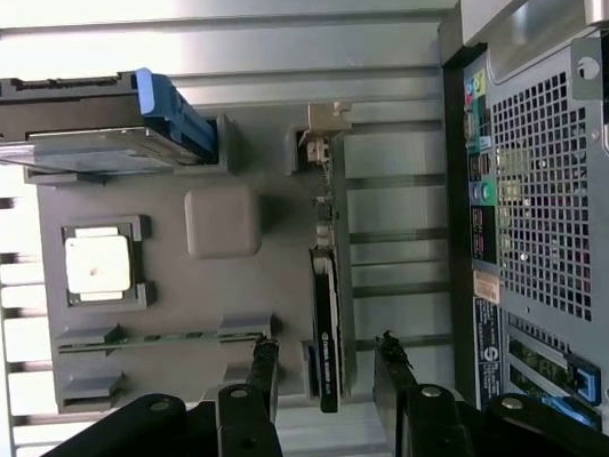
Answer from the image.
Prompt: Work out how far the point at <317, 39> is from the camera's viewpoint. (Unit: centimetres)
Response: approx. 32.1 centimetres

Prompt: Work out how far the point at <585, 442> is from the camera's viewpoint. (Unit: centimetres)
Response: approx. 8.4 centimetres

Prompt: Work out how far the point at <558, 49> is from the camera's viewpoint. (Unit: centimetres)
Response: approx. 19.7 centimetres

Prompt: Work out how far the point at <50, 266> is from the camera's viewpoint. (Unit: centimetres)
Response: approx. 31.6 centimetres

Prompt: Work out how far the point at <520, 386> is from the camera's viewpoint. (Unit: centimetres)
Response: approx. 29.4 centimetres

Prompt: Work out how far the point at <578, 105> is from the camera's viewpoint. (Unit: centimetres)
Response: approx. 18.9 centimetres

